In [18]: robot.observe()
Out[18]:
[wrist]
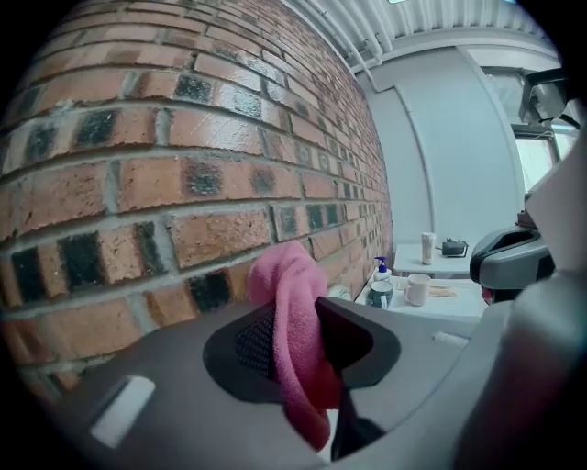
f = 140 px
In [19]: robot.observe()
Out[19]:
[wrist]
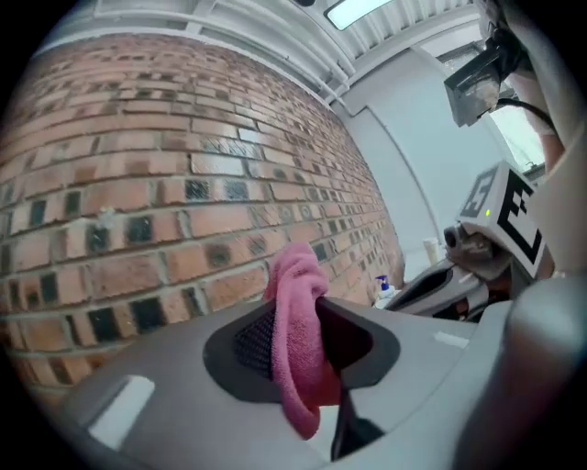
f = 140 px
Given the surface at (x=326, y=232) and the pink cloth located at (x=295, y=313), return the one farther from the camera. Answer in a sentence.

It's the surface at (x=326, y=232).

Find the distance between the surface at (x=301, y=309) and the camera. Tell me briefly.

Roughly 9.1 centimetres from the viewpoint.

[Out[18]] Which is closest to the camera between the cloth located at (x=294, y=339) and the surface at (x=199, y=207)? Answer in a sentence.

The nearer one is the cloth located at (x=294, y=339).

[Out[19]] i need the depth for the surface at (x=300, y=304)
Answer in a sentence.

That's 9.4 centimetres.

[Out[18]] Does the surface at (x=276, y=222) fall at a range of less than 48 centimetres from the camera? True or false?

true

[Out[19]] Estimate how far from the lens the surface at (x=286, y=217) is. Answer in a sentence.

I'd estimate 33.5 centimetres.

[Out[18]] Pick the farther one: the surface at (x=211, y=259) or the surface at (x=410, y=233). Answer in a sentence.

The more distant is the surface at (x=410, y=233).

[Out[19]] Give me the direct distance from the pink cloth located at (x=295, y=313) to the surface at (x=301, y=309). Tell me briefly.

About 0.5 centimetres, straight-line.

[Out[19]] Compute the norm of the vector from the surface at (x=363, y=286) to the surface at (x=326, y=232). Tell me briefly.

Roughly 27.5 centimetres in a straight line.

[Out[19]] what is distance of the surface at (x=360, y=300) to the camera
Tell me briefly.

Approximately 44.8 centimetres.

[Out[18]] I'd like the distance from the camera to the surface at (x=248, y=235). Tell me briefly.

16.1 centimetres, roughly.

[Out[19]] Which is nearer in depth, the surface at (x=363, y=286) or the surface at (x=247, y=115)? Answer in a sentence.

The nearer one is the surface at (x=247, y=115).

